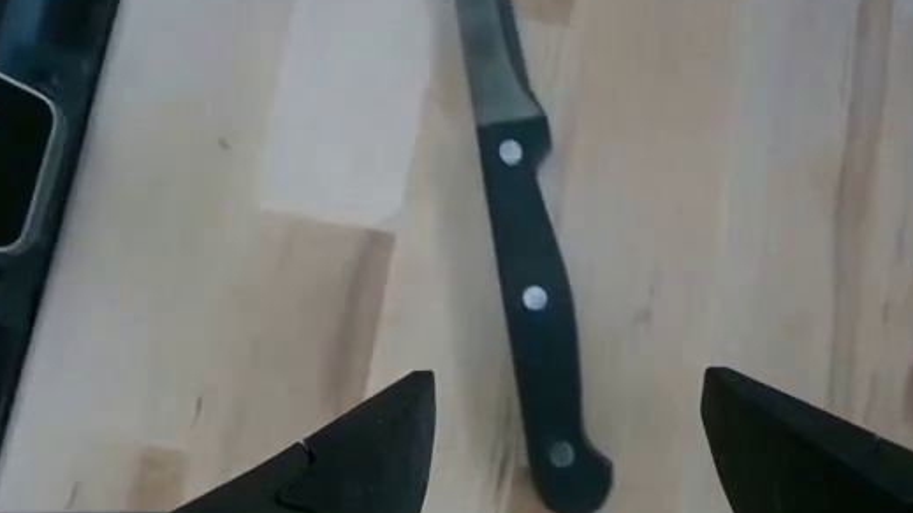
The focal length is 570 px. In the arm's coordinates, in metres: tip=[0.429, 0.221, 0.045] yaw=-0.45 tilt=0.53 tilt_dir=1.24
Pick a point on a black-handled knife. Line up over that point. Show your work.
Black-handled knife: at (570, 466)
Spot straight below the gripper: (576, 389)
Gap right in the image ≈ -0.002 m
Gap up in the image ≈ -0.019 m
Image right, in the arm's axes = (cos(yaw), sin(yaw)) = (cos(-0.45), sin(-0.45)) = (0.900, -0.435)
Image up, in the arm's axes = (-sin(yaw), cos(yaw)) = (0.435, 0.900)
Move = gap right × image right + gap up × image up = -0.002 × (0.900, -0.435) + (-0.019) × (0.435, 0.900) = (-0.010, -0.016) m
Goal = tip + move = (0.429, 0.221) + (-0.010, -0.016) = (0.419, 0.205) m
Distance to move = √((-0.010)² + (-0.016)²) = 0.019 m
Lined up to begin with (within 0.02 m)? 0.019 < 0.02, so yes
